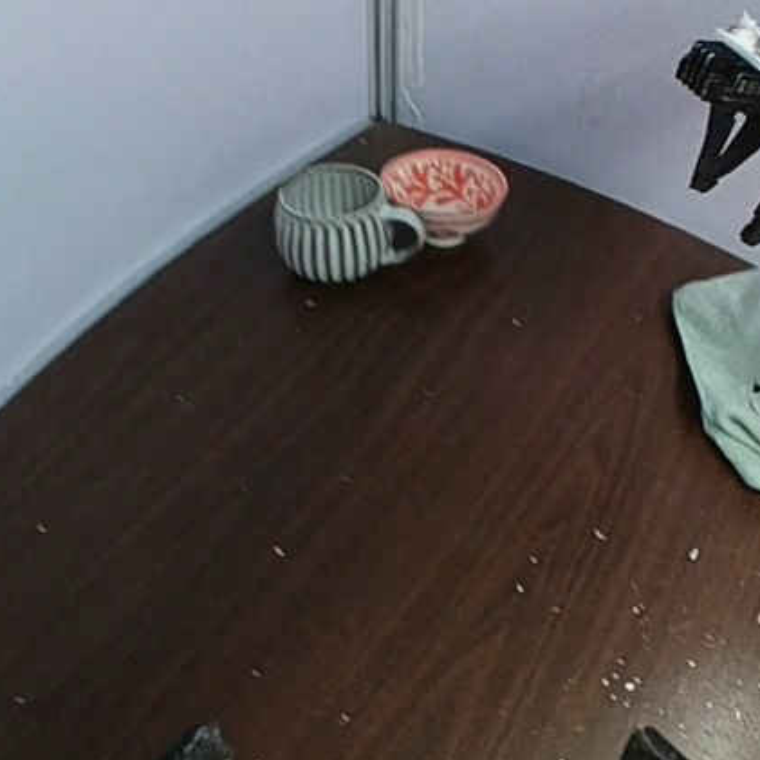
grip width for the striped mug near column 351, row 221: 9.6 cm.
